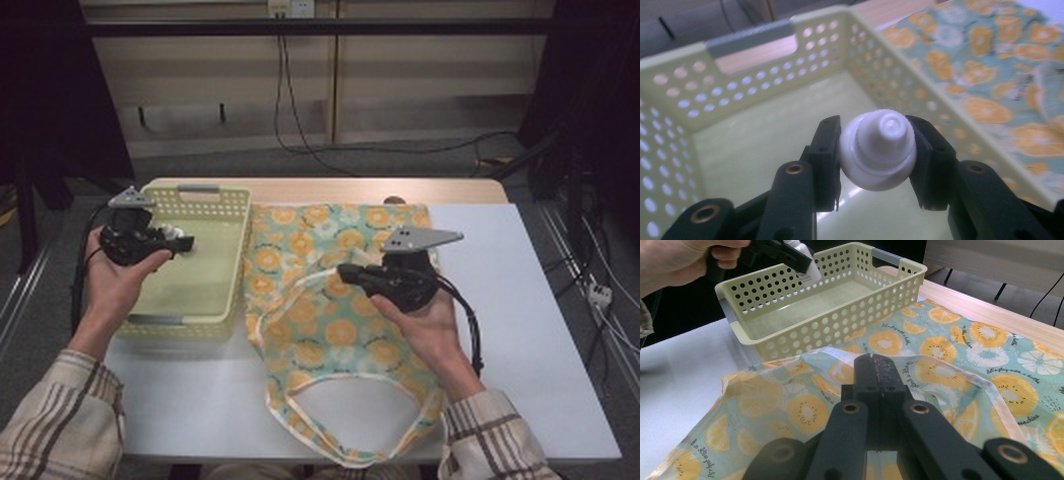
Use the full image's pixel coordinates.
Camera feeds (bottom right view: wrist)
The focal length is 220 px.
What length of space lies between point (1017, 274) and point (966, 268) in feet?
0.978

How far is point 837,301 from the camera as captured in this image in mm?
448

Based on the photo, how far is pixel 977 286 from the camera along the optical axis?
1.751 m

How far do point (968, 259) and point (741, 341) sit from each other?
1556 millimetres

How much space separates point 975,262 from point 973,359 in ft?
4.546

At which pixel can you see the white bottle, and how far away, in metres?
[812, 270], 0.307 metres

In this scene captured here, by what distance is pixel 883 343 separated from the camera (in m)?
0.315

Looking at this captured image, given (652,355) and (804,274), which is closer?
(804,274)

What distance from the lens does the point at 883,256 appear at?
407mm

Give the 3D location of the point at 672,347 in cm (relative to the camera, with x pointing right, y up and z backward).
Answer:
(-32.3, 2.4, -39.0)

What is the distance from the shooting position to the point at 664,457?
0.792ft

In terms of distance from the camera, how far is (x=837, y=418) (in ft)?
0.218

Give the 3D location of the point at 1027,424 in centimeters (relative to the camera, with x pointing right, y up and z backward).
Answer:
(17.9, -6.6, -22.3)

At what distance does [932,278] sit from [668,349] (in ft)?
6.485

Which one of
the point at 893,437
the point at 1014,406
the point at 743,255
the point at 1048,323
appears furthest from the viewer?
the point at 1048,323

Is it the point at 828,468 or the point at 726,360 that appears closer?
the point at 828,468

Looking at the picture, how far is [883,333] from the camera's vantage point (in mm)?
323

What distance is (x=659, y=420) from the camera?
27.9 centimetres
